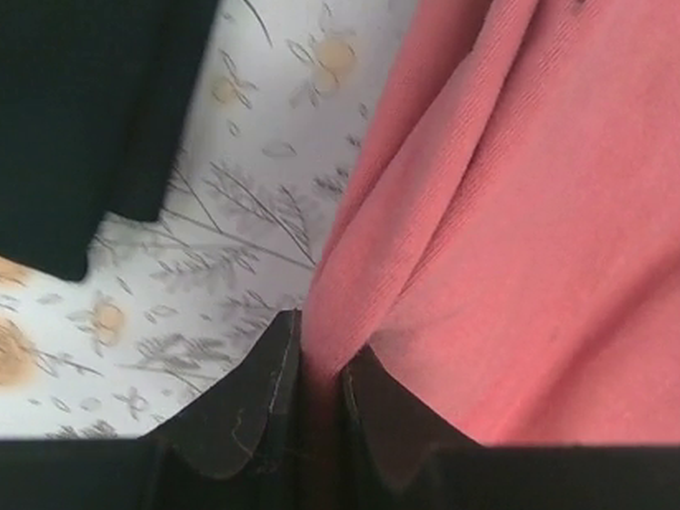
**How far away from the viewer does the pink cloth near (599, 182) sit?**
197 mm.

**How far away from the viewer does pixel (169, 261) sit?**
245 mm.

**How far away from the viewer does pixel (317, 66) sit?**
232 mm.

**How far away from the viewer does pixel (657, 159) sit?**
203 mm.

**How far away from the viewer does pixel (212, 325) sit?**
248 mm.

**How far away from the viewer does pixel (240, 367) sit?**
109 mm.

